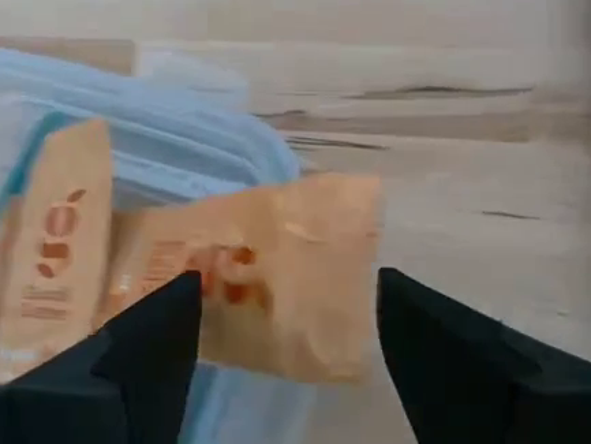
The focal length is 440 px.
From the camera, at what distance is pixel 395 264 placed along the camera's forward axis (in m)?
0.17

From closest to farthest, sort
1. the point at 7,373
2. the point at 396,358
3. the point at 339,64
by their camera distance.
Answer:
the point at 396,358 → the point at 7,373 → the point at 339,64

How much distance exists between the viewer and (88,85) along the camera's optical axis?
0.19 metres

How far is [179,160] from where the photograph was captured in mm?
183

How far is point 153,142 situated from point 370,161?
0.09 metres

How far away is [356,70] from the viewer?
0.618ft

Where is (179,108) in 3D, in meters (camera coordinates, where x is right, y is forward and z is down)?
(-0.050, 0.186, -0.049)

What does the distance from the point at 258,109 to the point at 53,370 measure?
0.479 ft

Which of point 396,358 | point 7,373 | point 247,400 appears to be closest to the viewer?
point 396,358

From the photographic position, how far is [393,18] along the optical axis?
0.19 m

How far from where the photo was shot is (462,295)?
0.551ft

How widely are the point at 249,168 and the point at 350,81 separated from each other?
0.184ft

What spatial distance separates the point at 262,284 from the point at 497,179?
116mm

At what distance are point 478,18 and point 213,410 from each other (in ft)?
0.62

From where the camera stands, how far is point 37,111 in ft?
0.61

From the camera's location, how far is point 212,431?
156 millimetres

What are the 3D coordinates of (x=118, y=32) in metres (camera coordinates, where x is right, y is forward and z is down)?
(-0.082, 0.196, -0.088)

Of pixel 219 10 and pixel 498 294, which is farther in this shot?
pixel 219 10

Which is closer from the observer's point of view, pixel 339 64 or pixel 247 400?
pixel 247 400

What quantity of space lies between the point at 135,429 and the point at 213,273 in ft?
0.17

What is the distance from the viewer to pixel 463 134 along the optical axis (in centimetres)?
18.1

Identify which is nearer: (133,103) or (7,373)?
(7,373)

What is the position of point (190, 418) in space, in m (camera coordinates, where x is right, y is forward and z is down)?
(-0.038, 0.159, 0.071)
